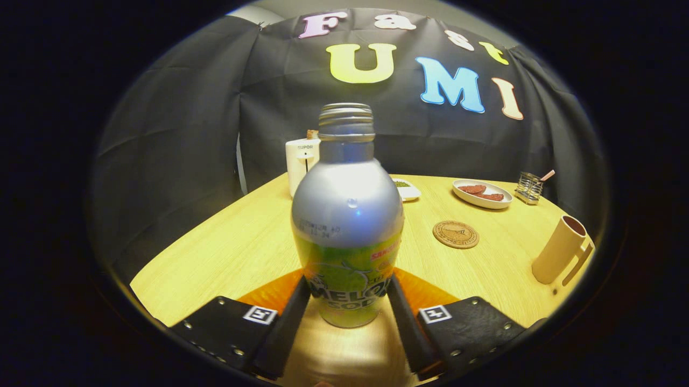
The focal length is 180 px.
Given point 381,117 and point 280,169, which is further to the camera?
point 280,169

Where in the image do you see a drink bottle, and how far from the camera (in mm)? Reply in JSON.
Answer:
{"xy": [347, 215], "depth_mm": 73}

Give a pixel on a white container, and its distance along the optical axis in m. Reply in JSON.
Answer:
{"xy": [299, 161], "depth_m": 0.341}

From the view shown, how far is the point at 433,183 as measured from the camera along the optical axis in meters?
0.53

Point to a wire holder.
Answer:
(528, 187)

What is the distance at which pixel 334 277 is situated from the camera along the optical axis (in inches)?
3.39

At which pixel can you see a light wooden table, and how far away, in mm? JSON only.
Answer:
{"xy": [237, 247], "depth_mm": 228}

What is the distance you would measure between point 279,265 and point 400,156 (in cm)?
61.6

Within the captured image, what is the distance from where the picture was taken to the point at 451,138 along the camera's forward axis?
1.972 ft

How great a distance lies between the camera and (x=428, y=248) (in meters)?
0.23

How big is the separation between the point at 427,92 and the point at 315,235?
2.513 feet

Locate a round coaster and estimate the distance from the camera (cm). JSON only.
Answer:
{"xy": [456, 234], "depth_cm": 24.9}

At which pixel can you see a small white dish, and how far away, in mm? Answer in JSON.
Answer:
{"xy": [408, 189], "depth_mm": 438}

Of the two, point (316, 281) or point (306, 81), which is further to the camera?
point (306, 81)

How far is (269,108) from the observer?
24.02 inches

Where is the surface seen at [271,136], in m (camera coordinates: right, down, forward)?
(-0.345, -0.319, 0.666)

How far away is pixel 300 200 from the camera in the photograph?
82 mm

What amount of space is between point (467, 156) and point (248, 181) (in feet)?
3.37

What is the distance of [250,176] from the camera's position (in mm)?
751

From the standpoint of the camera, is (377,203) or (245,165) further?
(245,165)

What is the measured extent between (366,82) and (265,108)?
44.9cm

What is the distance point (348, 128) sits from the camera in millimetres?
75

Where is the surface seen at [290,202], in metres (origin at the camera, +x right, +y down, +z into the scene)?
(-0.131, 0.006, 0.375)
